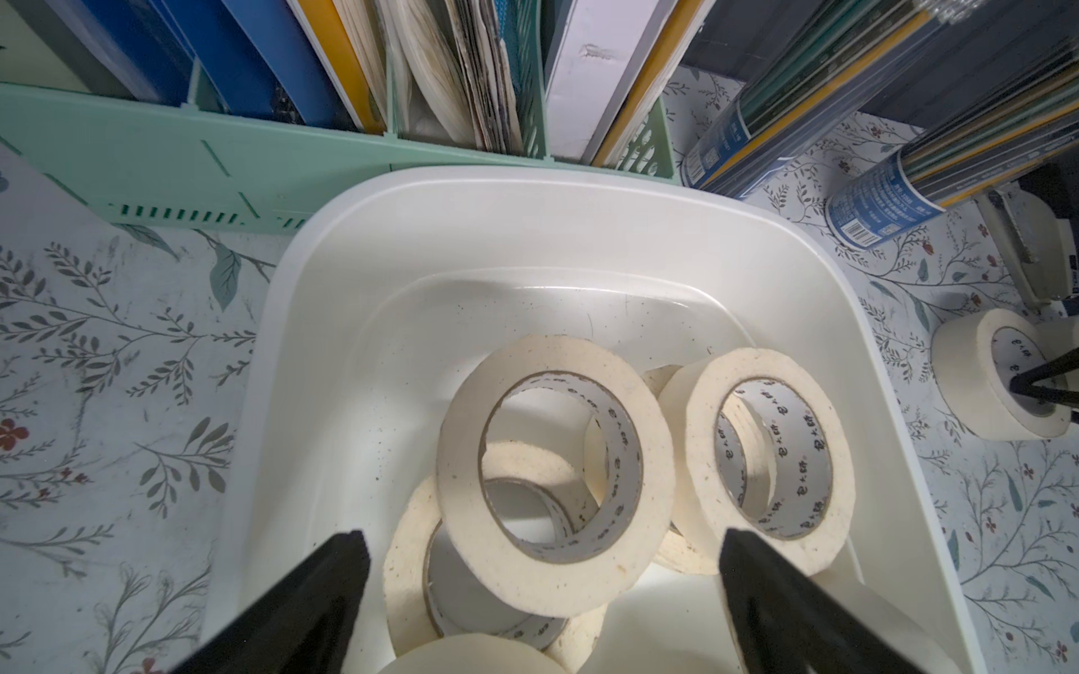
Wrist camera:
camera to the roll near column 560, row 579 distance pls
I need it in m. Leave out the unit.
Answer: 0.160
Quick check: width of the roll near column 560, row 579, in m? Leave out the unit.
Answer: 0.113
